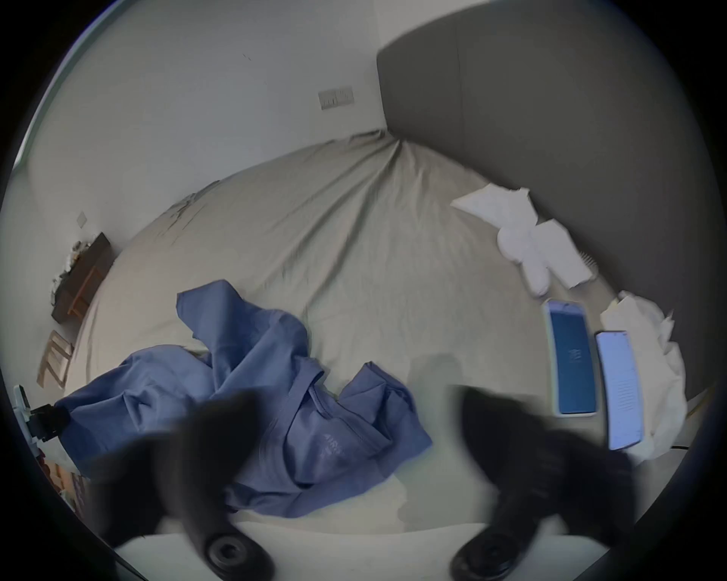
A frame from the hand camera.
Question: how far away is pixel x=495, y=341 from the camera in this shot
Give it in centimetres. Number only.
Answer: 20.3

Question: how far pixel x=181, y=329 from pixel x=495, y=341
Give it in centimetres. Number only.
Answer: 46.5

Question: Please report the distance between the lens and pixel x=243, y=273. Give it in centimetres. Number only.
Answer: 33.4

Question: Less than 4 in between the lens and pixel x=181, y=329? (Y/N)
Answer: N

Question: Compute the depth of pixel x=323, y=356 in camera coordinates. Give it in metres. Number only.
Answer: 0.224

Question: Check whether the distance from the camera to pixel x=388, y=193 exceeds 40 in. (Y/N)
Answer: N

